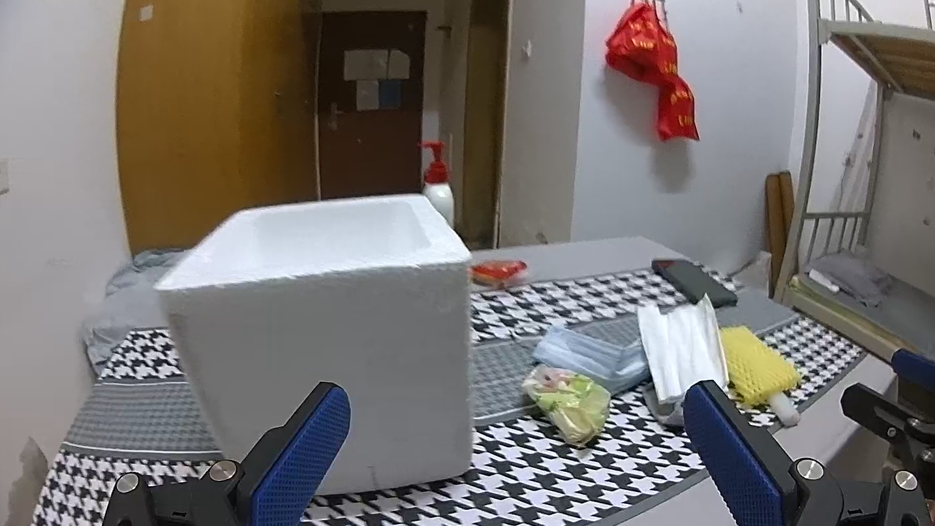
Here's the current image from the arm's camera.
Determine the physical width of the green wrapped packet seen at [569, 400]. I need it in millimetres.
Maybe 46 millimetres.
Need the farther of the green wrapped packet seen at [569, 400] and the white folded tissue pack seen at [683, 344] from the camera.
That's the white folded tissue pack.
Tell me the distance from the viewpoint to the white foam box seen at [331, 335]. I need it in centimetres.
Estimated at 18.8 centimetres.
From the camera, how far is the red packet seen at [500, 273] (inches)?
Maybe 21.8 inches.
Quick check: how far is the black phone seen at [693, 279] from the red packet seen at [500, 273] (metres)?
Approximately 0.296 metres.
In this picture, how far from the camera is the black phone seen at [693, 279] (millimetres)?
Close to 580 millimetres.
